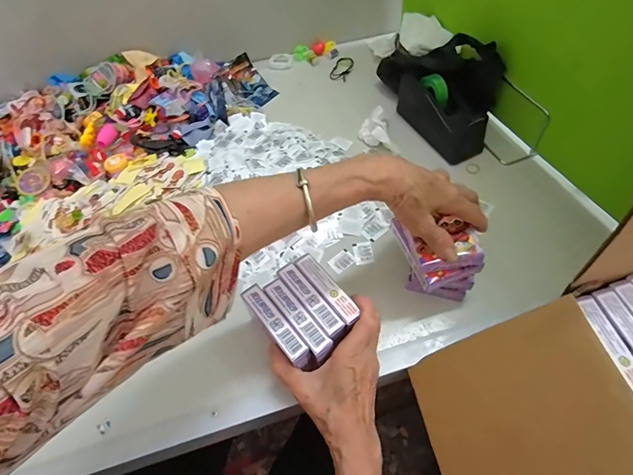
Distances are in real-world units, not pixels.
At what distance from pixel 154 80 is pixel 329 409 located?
1.960ft

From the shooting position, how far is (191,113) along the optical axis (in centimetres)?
62.1

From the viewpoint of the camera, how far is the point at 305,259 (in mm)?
401

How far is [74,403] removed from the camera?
22.0cm

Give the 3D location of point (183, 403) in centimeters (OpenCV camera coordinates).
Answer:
(-13.9, 17.4, 39.6)

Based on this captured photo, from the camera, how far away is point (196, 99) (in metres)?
0.63

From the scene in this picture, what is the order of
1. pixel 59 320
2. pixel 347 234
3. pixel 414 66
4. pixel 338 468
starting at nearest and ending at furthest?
1. pixel 59 320
2. pixel 338 468
3. pixel 347 234
4. pixel 414 66

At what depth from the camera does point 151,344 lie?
0.25m

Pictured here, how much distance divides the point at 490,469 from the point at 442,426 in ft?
0.17

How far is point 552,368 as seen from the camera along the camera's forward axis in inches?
12.35

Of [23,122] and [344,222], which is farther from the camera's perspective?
[23,122]

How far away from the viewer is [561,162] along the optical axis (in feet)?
2.25

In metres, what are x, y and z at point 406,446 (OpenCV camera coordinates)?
(0.224, 0.516, 0.906)

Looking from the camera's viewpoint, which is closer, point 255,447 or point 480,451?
point 480,451

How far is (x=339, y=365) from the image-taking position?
13.46 inches

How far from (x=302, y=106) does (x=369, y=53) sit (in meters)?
0.18

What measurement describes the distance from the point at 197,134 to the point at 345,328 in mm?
406

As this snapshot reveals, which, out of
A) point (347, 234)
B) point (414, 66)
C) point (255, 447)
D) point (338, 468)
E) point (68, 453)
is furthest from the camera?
point (255, 447)

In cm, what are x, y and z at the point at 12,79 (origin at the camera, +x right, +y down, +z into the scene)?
(-51.0, -26.6, 64.4)

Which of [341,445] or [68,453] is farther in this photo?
[68,453]

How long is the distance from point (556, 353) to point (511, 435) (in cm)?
8.3

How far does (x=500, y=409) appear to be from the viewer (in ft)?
1.09

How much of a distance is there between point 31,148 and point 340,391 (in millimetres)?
578
